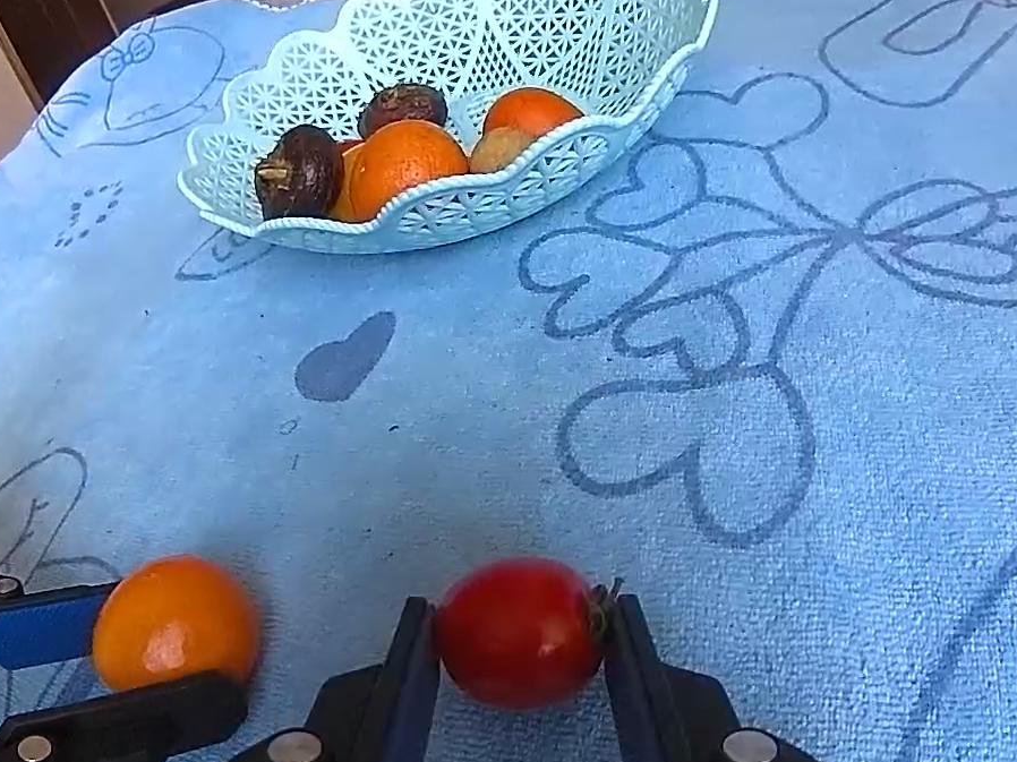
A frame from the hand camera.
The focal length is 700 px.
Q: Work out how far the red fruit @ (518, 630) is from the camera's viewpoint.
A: about 10.9 centimeters
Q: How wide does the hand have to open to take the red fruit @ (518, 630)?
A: about 2.8 centimeters
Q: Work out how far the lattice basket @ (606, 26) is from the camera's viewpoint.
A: about 27.1 centimeters
